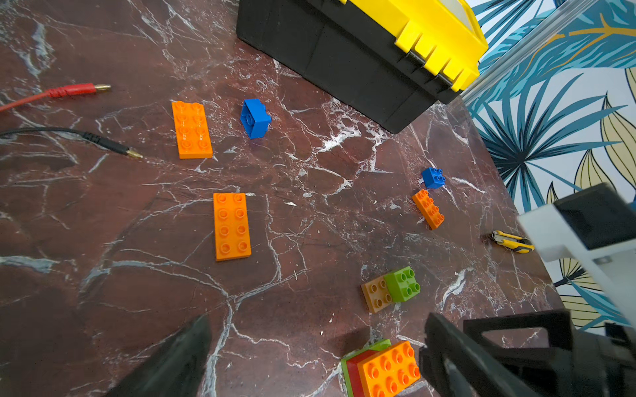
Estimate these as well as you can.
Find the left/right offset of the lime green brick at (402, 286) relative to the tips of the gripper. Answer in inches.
Something like 4.1 in right.
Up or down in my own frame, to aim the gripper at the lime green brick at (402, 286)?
It's down in the gripper's frame.
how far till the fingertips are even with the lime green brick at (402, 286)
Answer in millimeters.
Looks like 133 mm.
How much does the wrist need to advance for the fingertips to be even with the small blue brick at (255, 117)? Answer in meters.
Approx. 0.213 m.
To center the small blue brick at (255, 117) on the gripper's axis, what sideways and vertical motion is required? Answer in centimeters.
Shift 7.3 cm left and 4.8 cm up.
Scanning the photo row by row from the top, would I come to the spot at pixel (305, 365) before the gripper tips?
No.
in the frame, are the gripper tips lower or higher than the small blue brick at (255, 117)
In the frame, the gripper tips appear lower than the small blue brick at (255, 117).
